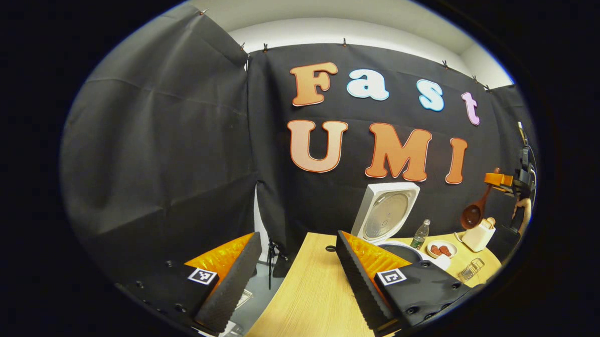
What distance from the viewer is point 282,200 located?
105.8 cm

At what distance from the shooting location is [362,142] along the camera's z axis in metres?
0.771

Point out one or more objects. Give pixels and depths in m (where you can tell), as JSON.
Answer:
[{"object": "clear glass container", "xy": [470, 269]}, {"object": "white rice cooker", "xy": [383, 214], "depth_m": 0.434}, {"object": "wooden table", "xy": [307, 293]}, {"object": "wooden spoon", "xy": [472, 215]}, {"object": "floor", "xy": [264, 283], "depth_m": 1.037}, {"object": "white toaster", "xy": [479, 235]}]

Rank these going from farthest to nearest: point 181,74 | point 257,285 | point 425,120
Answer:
point 257,285 > point 425,120 > point 181,74

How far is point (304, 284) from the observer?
1.383ft

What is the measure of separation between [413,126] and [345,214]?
67.8 centimetres

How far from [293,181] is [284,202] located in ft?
0.680

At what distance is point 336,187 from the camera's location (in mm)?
864

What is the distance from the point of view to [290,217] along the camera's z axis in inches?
42.02

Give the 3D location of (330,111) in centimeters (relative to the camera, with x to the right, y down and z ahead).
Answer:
(16.3, -34.6, 80.3)

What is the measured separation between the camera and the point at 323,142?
2.768 feet

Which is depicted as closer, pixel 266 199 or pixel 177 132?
pixel 177 132

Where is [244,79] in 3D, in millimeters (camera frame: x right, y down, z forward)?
(-371, -677, 875)

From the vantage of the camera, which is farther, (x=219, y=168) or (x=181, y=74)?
(x=219, y=168)

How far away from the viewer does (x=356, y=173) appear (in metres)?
0.809

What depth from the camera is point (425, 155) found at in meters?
0.666

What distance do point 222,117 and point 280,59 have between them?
62.4 centimetres

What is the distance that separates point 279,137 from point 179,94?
25.33 inches
